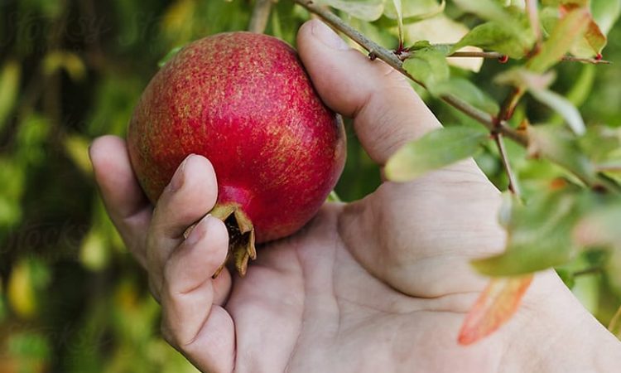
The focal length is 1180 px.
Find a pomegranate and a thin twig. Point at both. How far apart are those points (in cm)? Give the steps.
Pomegranate: at (240, 135), depth ≈ 42.4 cm
Thin twig: at (501, 55), depth ≈ 40.1 cm
Gap in the image plane ≈ 9.4 cm
Depth gap = 42.4 - 40.1 = 2.3 cm
Distance = √(gap in the image plane² + depth gap²) = √(9.4² + 2.3²) = 9.7 cm
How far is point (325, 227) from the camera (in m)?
0.51
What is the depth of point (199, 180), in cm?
41.7
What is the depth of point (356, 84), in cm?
45.6
